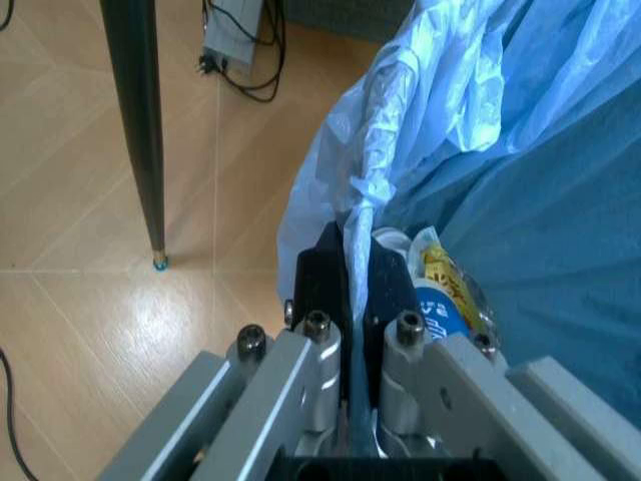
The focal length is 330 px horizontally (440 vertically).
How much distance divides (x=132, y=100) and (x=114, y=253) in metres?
0.481

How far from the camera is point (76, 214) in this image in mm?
736

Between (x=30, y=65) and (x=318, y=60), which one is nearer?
(x=30, y=65)

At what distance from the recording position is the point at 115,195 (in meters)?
0.768

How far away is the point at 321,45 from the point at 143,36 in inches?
31.59

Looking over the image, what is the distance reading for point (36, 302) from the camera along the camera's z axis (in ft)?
2.238

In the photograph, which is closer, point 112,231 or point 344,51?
point 112,231

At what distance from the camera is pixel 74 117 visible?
775 mm

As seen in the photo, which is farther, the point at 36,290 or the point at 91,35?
the point at 91,35

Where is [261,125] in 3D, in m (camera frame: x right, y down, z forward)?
(-0.160, -0.248, 0.912)

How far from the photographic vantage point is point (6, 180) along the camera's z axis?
0.709m

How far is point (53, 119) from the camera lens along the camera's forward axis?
760 mm

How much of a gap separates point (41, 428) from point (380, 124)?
0.847 m

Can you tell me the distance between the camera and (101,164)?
0.772m

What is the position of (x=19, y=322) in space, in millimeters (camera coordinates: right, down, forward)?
(-627, 125, 667)

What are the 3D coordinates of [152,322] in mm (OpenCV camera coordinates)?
(-383, 138, 740)

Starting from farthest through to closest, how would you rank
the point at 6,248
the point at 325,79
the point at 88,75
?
the point at 325,79
the point at 88,75
the point at 6,248

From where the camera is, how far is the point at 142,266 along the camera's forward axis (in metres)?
0.757

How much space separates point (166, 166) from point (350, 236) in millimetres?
814

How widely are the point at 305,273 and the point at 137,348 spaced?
2.466ft

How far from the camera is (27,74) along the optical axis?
763 mm

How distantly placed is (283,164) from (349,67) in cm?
34.9

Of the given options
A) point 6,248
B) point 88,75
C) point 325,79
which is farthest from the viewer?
point 325,79
